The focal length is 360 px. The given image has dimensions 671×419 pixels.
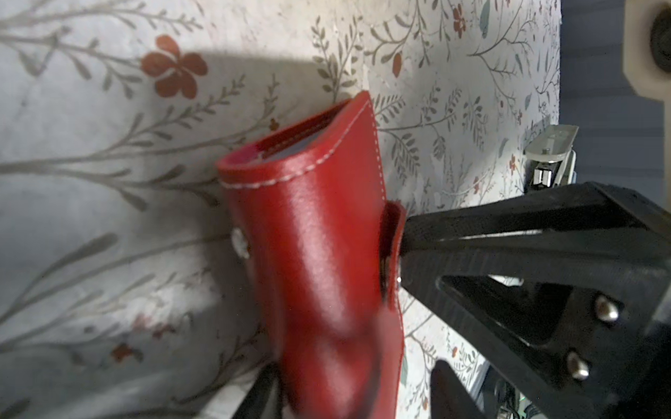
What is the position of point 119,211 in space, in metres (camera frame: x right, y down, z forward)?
(-0.046, 0.000, 0.079)

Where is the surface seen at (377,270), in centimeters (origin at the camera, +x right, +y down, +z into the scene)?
(1.3, 1.6, 10.6)

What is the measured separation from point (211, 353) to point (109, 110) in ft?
0.205

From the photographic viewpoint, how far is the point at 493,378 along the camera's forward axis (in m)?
0.304

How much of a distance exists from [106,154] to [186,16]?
3.5 centimetres

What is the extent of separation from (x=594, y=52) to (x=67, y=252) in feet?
2.070

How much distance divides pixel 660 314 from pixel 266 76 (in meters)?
0.126

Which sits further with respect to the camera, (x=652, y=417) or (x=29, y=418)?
(x=652, y=417)

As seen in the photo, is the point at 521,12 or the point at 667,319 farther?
the point at 521,12

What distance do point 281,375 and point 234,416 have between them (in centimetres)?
1.6

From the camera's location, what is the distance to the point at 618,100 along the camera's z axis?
0.485 metres

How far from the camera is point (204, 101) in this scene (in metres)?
0.090

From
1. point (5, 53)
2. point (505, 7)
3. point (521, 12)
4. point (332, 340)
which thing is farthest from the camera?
point (521, 12)

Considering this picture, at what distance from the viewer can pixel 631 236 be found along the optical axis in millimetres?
105

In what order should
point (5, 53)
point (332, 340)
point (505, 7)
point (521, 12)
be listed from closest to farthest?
point (5, 53), point (332, 340), point (505, 7), point (521, 12)

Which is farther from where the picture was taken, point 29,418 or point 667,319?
point 667,319

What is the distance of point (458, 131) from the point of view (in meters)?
0.218

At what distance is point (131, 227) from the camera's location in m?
0.082

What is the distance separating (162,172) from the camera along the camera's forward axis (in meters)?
0.085

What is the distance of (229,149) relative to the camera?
0.098 m

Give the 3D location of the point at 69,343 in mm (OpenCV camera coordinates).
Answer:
(-52, 24, 76)

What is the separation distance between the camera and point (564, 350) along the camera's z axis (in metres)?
0.119

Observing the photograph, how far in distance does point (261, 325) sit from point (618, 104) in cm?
59.8
